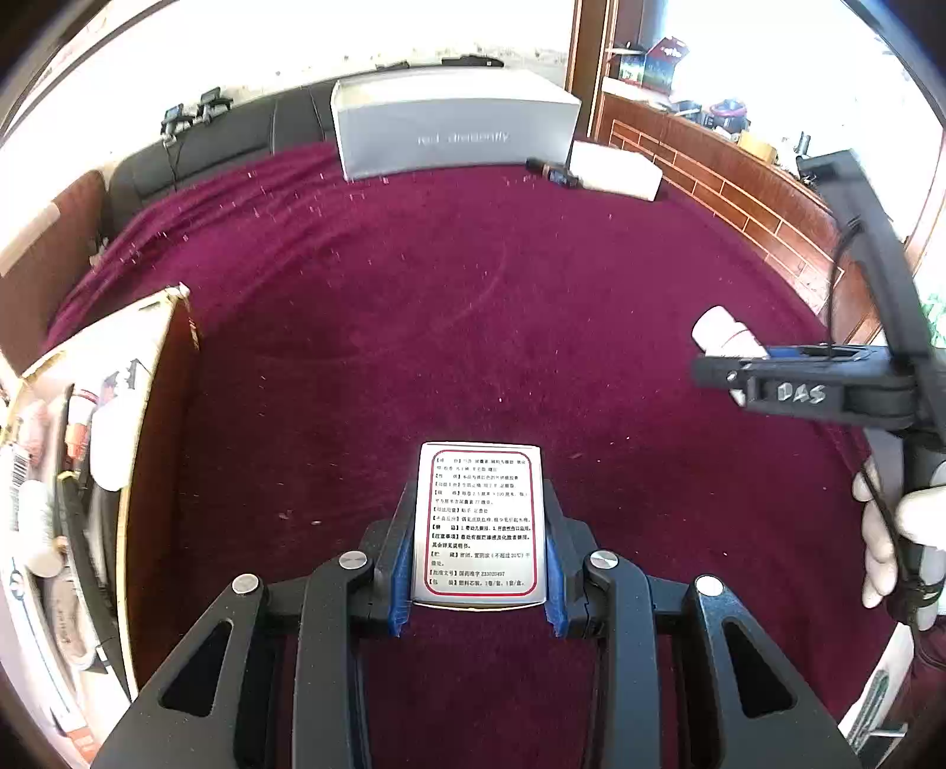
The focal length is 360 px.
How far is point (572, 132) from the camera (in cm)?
35.4
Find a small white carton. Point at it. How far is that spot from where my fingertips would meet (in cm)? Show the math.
Where the fingertips would meet: at (474, 492), depth ~ 13.1 cm
Small white carton: at (478, 524), depth ~ 8.8 cm
Forward = object depth - fingertip depth = 8.8 - 13.1 = -4.3 cm
Right of the fingertips ~ 0.1 cm
Down from the fingertips ~ -0.3 cm
Straight-line distance = sqrt(forward**2 + right**2 + down**2) = sqrt((-4.3)**2 + 0.1**2 + (-0.3)**2) = 4.3 cm
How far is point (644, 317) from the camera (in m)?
0.224
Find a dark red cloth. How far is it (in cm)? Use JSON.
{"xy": [414, 296], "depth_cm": 22.2}
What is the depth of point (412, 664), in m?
0.105
